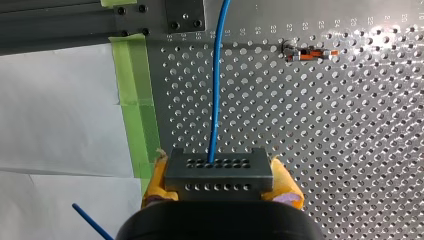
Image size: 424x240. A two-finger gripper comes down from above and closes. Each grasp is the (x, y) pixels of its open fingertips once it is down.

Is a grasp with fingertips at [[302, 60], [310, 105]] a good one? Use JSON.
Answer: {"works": false, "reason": "finger_hits_object"}

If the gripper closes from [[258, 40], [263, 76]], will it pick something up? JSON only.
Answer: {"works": false, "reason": "misses"}

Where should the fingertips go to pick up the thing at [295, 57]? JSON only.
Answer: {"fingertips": [[306, 35], [306, 72]]}

